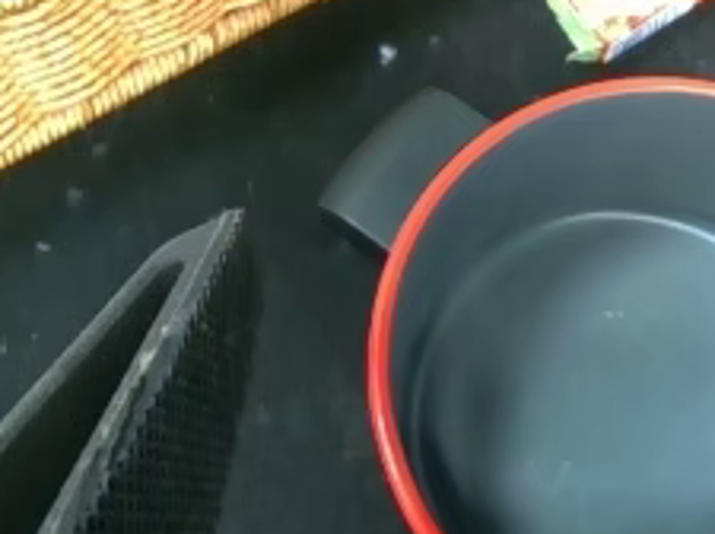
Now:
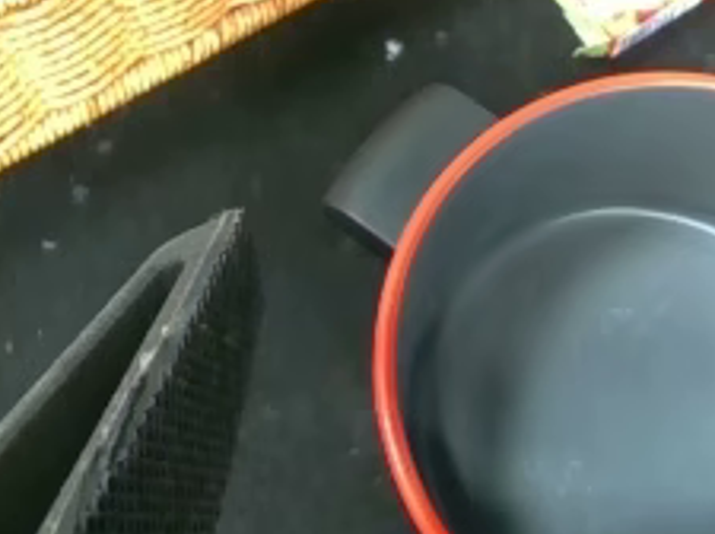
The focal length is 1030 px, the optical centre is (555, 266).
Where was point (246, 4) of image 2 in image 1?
[241, 8]
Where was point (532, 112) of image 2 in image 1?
[525, 117]
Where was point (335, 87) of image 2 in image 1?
[329, 91]
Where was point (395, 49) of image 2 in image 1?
[389, 53]
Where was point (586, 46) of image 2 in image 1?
[578, 51]
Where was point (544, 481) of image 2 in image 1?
[537, 483]
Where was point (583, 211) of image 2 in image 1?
[576, 215]
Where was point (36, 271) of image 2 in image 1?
[30, 273]
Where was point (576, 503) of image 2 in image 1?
[568, 505]
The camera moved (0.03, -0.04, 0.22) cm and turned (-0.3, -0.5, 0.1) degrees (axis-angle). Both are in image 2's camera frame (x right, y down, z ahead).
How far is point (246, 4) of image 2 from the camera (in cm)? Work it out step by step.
Same point in image 1: (241, 8)
Lens distortion: small
Without the rotation = (241, 8) rotated by (0.3, 0.5, -0.1) degrees = (250, 3)
Shift in x = 250 - 246 = 4 px, too small to triangulate
Depth by eye: about 30.6 cm
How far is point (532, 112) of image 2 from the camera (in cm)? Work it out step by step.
Same point in image 1: (525, 117)
Lens distortion: small
Without the rotation = (525, 117) rotated by (0.3, 0.5, -0.1) degrees = (534, 112)
Shift in x = 534 - 532 = 2 px, too small to triangulate
Depth by eye: about 24.8 cm
